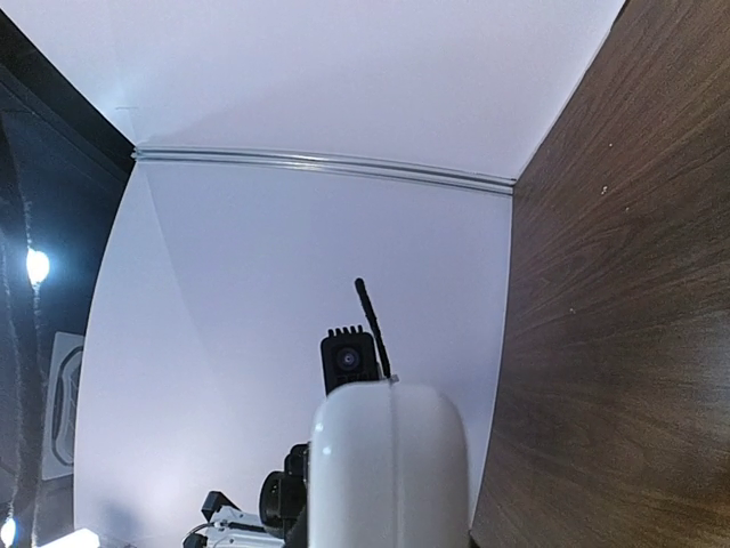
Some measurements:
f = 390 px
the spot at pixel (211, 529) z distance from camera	35 centimeters
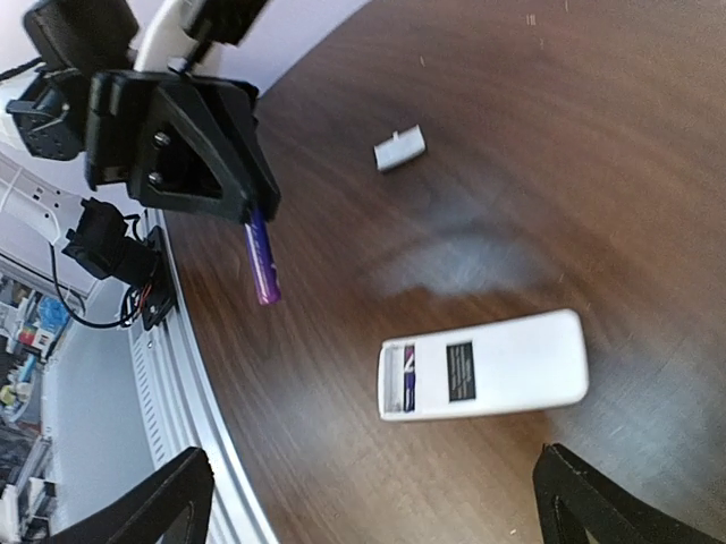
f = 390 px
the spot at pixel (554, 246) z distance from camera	24 centimeters
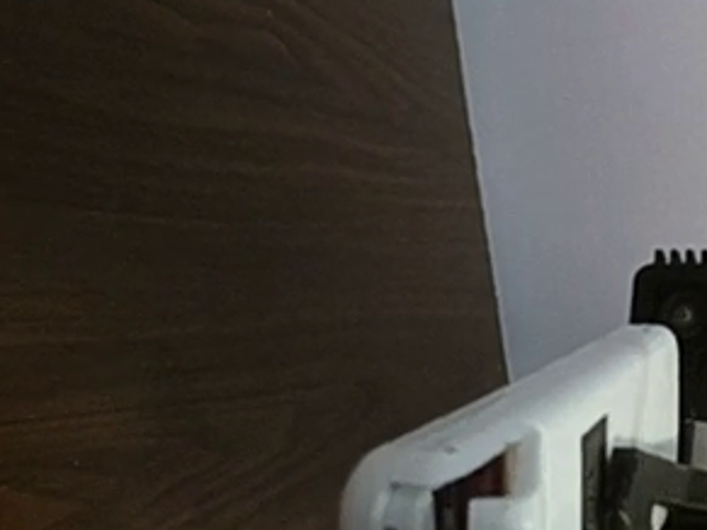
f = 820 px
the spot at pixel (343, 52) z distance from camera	50 centimeters
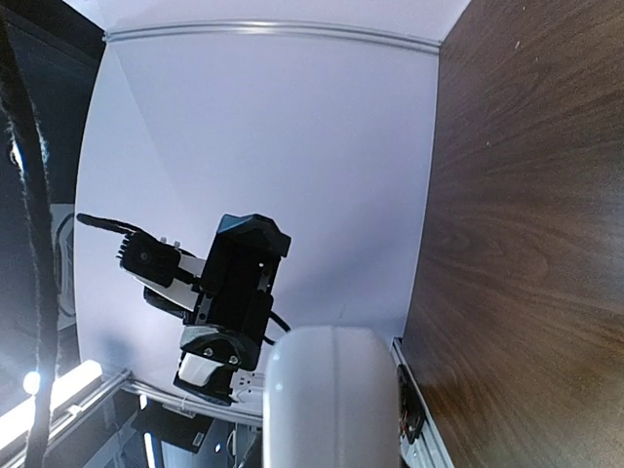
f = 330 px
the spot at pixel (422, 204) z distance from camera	73 centimeters
